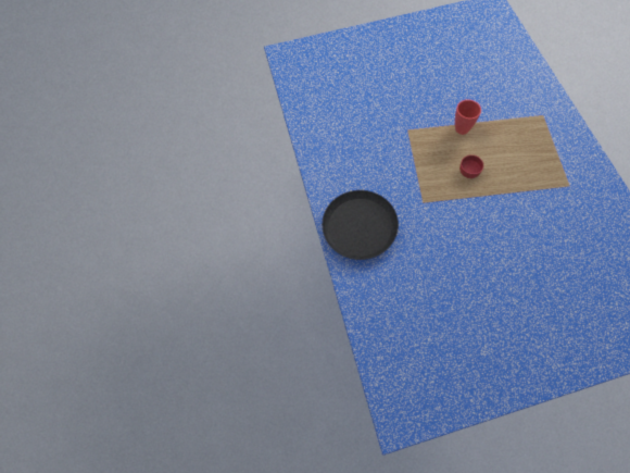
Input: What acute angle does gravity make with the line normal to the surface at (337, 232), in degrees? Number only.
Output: 0
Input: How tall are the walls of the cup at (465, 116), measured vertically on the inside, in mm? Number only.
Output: 67
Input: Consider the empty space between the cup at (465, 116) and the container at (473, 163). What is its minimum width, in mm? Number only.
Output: 70
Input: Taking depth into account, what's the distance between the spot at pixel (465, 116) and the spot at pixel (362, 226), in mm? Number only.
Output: 392
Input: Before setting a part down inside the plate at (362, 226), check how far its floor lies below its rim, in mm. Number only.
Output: 17
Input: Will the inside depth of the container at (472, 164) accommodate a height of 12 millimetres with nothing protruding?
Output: yes
